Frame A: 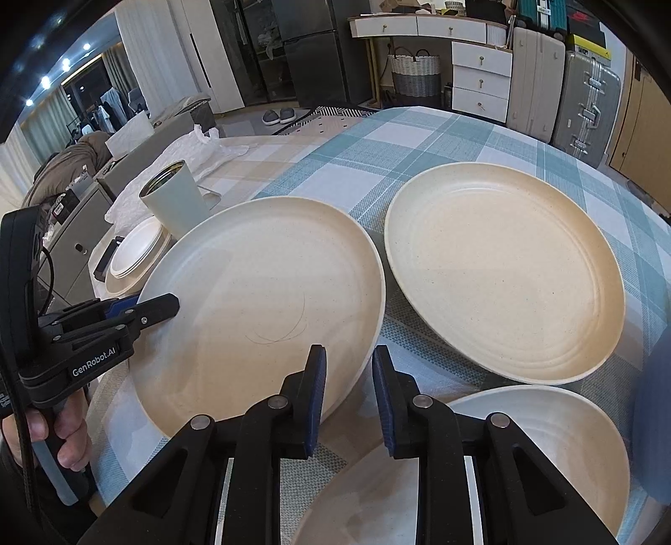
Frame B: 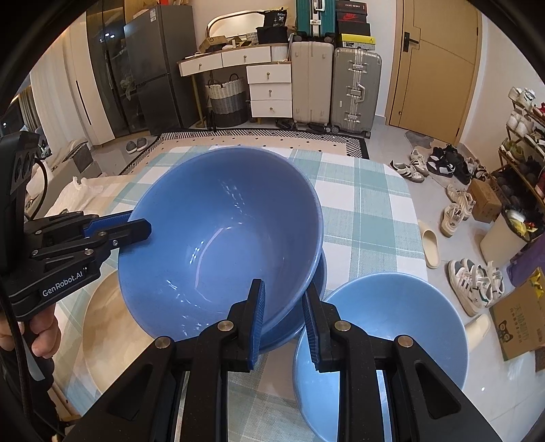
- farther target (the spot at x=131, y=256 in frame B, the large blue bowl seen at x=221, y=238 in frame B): The large blue bowl seen at x=221, y=238 in frame B
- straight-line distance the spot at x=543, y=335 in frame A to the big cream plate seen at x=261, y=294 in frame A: 7.8 inches
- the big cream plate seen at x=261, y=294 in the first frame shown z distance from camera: 7.1 inches
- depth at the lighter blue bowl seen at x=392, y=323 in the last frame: 7.7 inches
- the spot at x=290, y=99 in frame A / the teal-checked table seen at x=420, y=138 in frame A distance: 92.0 inches
